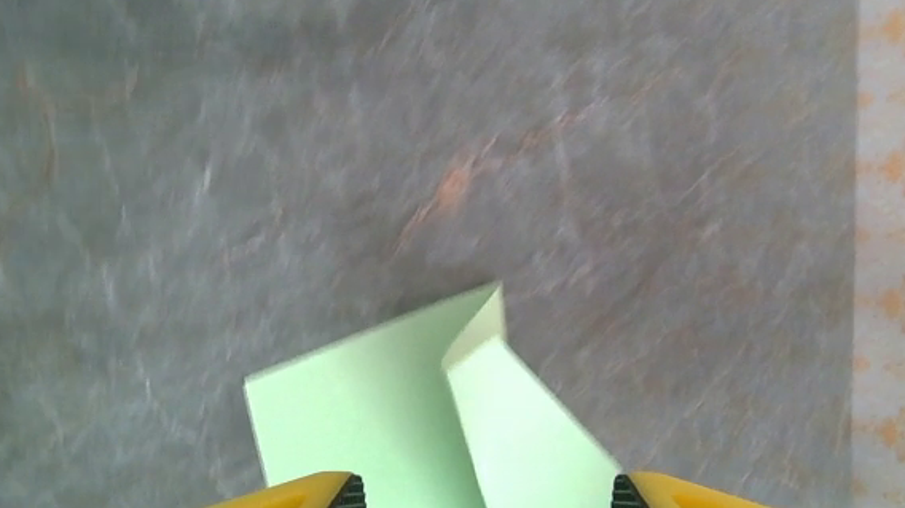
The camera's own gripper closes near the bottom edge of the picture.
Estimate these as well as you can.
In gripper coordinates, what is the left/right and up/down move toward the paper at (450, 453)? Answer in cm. Left by 1.3 cm, down by 7.5 cm.
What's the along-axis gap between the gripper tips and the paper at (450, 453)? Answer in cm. Approx. 9.2 cm.
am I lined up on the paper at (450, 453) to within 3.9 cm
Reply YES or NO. NO.
